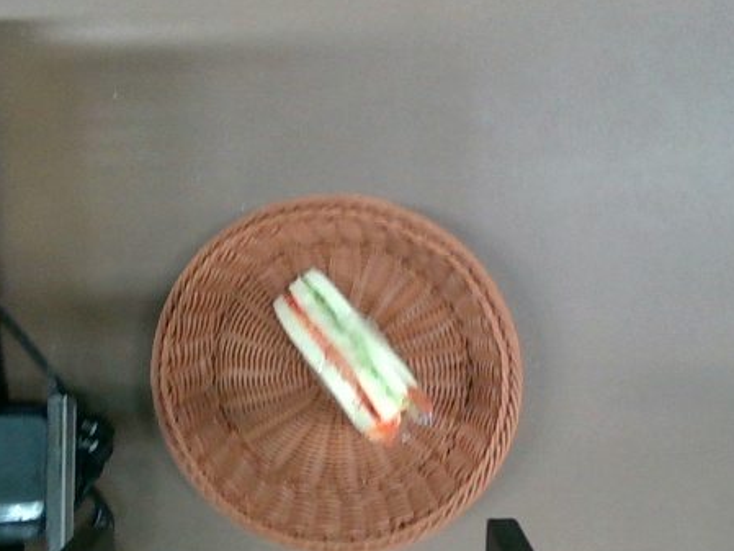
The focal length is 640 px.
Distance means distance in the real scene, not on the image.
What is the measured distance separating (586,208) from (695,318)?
0.132m

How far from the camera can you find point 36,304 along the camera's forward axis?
56.3cm

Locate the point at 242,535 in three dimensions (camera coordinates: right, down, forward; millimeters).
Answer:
(-114, 239, 571)

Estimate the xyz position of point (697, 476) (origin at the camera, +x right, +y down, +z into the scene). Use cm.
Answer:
(29.1, 17.7, 53.4)

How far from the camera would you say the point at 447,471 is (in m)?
0.516

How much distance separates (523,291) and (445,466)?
0.161 metres

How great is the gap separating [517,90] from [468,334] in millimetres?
200

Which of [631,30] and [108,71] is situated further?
[108,71]

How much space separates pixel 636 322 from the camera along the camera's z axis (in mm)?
524

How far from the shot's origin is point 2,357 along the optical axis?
56.7cm

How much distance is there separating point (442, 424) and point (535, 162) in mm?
231

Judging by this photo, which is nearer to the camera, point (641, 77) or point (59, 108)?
point (641, 77)

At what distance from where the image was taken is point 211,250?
1.606 ft

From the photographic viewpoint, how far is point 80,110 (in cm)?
54.3

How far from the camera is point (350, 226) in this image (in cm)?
49.3

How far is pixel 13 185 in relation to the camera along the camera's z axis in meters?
0.554

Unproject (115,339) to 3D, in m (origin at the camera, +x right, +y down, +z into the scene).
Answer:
(-0.220, 0.056, 0.561)

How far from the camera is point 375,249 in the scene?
52.0 cm

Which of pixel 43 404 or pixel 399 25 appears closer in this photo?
pixel 399 25

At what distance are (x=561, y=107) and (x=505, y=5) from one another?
0.296 feet

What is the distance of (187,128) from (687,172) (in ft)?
1.348
